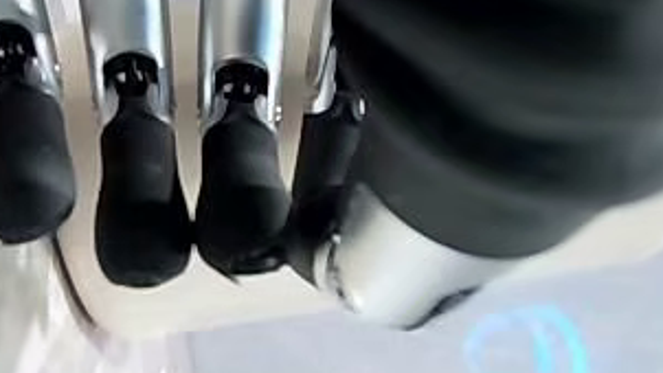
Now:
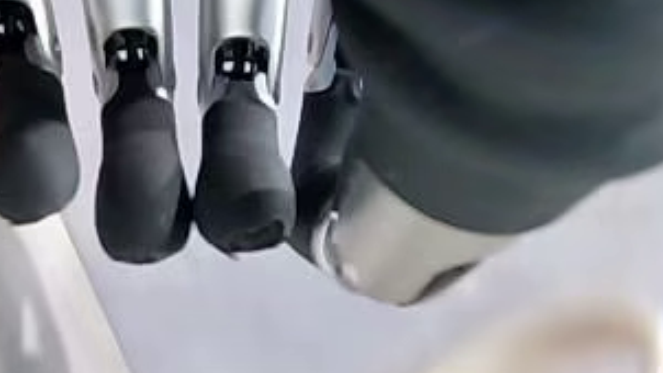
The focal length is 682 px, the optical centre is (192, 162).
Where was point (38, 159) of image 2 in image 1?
moved
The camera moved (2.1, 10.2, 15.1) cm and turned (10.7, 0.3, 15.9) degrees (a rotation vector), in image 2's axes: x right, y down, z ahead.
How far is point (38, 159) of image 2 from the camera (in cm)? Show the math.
Same point in image 1: it moved, so can't triangulate
Depth by eye ~ 11.0 cm
